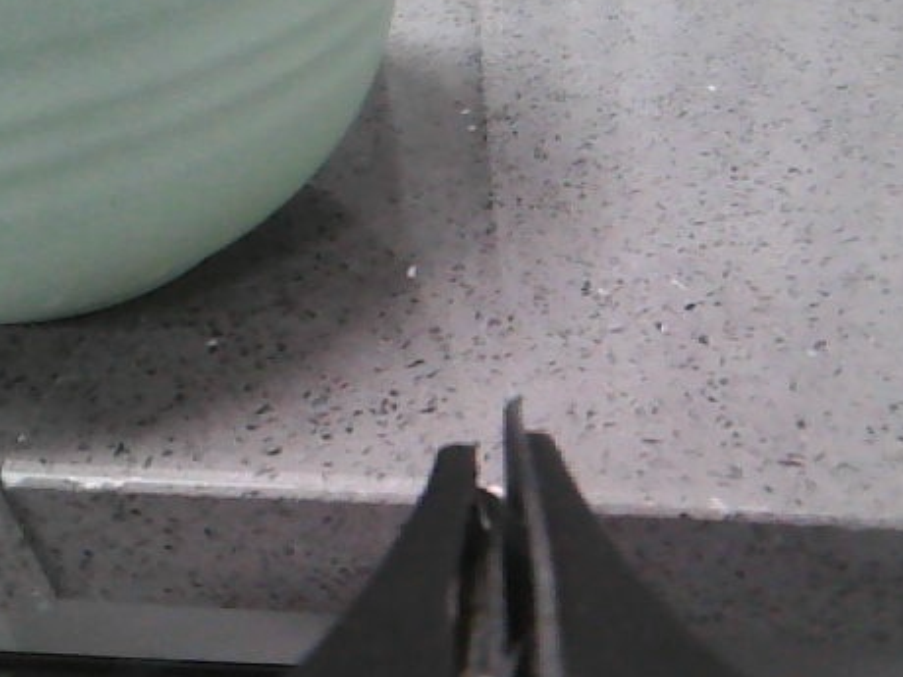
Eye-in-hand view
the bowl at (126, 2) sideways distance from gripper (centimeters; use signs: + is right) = -6
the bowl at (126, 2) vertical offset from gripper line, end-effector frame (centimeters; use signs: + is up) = 5
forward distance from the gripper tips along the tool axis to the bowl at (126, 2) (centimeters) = 5
